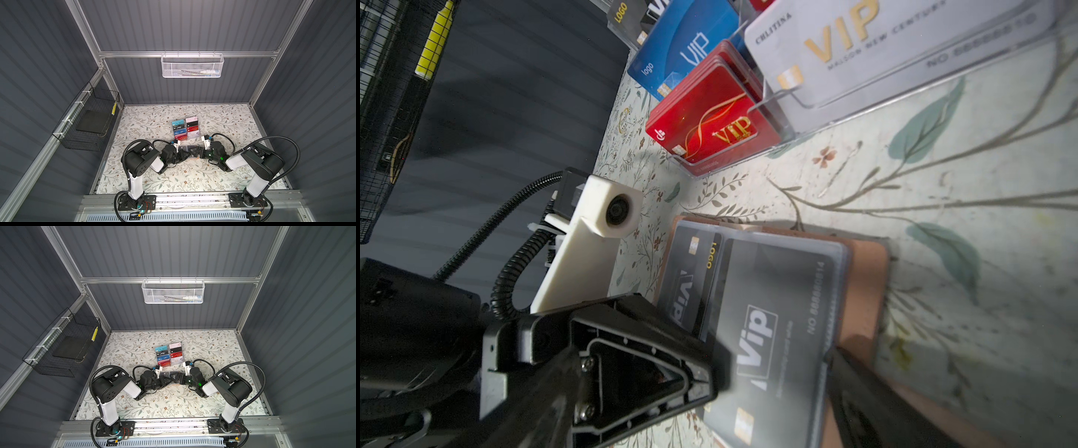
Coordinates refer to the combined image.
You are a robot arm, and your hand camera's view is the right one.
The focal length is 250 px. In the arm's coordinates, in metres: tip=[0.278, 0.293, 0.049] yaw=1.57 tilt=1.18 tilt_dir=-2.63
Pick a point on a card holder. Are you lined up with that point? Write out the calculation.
Card holder: pixel (865, 279)
Going straight down, the gripper lands at: (761, 360)
Offset right in the picture ≈ 0.049 m
Offset up in the picture ≈ 0.026 m
Picture right, in the arm's axes = (cos(yaw), sin(yaw)) = (cos(1.57), sin(1.57)) = (0.001, 1.000)
Picture up, in the arm's axes = (-sin(yaw), cos(yaw)) = (-1.000, 0.001)
Move = offset right × picture right + offset up × picture up = 0.049 × (0.001, 1.000) + 0.026 × (-1.000, 0.001) = (-0.026, 0.049) m
Target = tip + move = (0.278, 0.293) + (-0.026, 0.049) = (0.252, 0.342) m
Distance to move = √((-0.026)² + 0.049²) = 0.055 m
Lined up (within 0.02 m)? 0.055 ≥ 0.02, so no
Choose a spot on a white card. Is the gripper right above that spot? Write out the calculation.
White card: pixel (865, 47)
Going straight down, the gripper lands at: (761, 360)
Offset right in the picture ≈ 0.078 m
Offset up in the picture ≈ 0.103 m
Picture right, in the arm's axes = (cos(yaw), sin(yaw)) = (cos(1.57), sin(1.57)) = (0.001, 1.000)
Picture up, in the arm's axes = (-sin(yaw), cos(yaw)) = (-1.000, 0.001)
Move = offset right × picture right + offset up × picture up = 0.078 × (0.001, 1.000) + 0.103 × (-1.000, 0.001) = (-0.103, 0.078) m
Target = tip + move = (0.278, 0.293) + (-0.103, 0.078) = (0.175, 0.371) m
Distance to move = √((-0.103)² + 0.078²) = 0.129 m
Lined up (within 0.02 m)? 0.129 ≥ 0.02, so no
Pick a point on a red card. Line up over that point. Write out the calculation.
Red card: pixel (710, 128)
Going straight down, the gripper lands at: (761, 360)
Offset right in the picture ≈ -0.007 m
Offset up in the picture ≈ 0.124 m
Picture right, in the arm's axes = (cos(yaw), sin(yaw)) = (cos(1.57), sin(1.57)) = (0.001, 1.000)
Picture up, in the arm's axes = (-sin(yaw), cos(yaw)) = (-1.000, 0.001)
Move = offset right × picture right + offset up × picture up = -0.007 × (0.001, 1.000) + 0.124 × (-1.000, 0.001) = (-0.124, -0.007) m
Target = tip + move = (0.278, 0.293) + (-0.124, -0.007) = (0.154, 0.286) m
Distance to move = √((-0.124)² + (-0.007)²) = 0.124 m
Lined up to begin with (within 0.02 m)? 0.124 ≥ 0.02, so no
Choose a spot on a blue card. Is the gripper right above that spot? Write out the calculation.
Blue card: pixel (682, 51)
Going straight down, the gripper lands at: (761, 360)
Offset right in the picture ≈ 0.001 m
Offset up in the picture ≈ 0.160 m
Picture right, in the arm's axes = (cos(yaw), sin(yaw)) = (cos(1.57), sin(1.57)) = (0.001, 1.000)
Picture up, in the arm's axes = (-sin(yaw), cos(yaw)) = (-1.000, 0.001)
Move = offset right × picture right + offset up × picture up = 0.001 × (0.001, 1.000) + 0.160 × (-1.000, 0.001) = (-0.160, 0.001) m
Target = tip + move = (0.278, 0.293) + (-0.160, 0.001) = (0.118, 0.294) m
Distance to move = √((-0.160)² + 0.001²) = 0.160 m
Lined up (within 0.02 m)? 0.160 ≥ 0.02, so no
